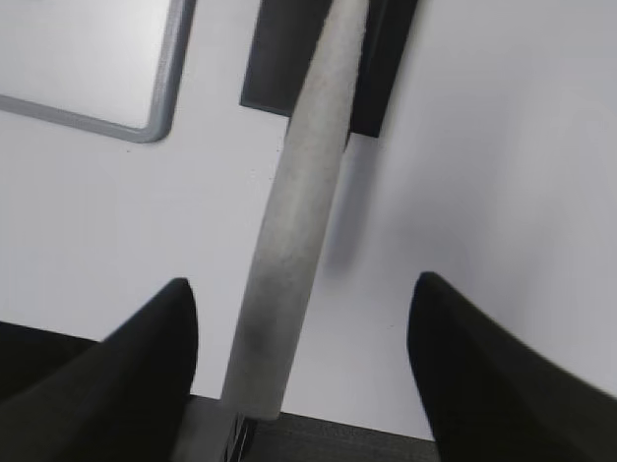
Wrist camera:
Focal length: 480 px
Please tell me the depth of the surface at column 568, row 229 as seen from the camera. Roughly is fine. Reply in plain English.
In this image, the depth of the surface at column 568, row 229 is roughly 11 in.
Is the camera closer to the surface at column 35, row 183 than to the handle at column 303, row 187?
nope
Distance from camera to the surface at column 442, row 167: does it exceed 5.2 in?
yep
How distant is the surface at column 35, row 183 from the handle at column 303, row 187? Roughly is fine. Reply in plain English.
distance from the handle at column 303, row 187 to the surface at column 35, row 183 is roughly 8 in
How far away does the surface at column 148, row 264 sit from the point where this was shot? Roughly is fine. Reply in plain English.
As far as I can tell, the surface at column 148, row 264 is 11 in from the camera.
